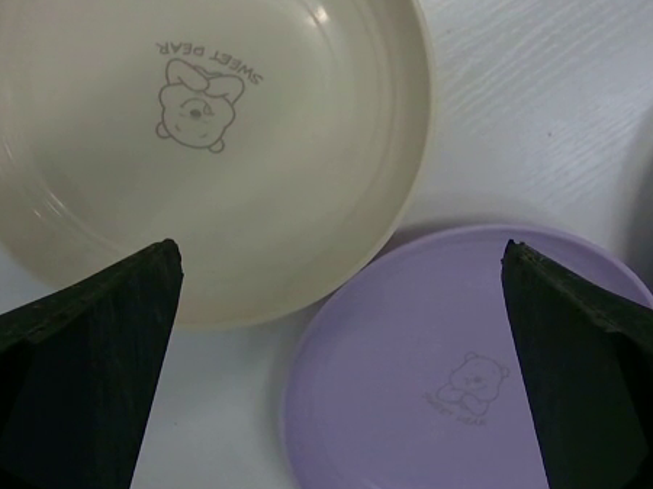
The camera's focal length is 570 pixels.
Input: How far apart sideways are the gripper tips and the plate near (180,51), and in what direction? In cm, please.
Output: Left by 7.0cm
Input: depth from camera for the plate near (180,51)
In cm, please.
Output: 24.0cm
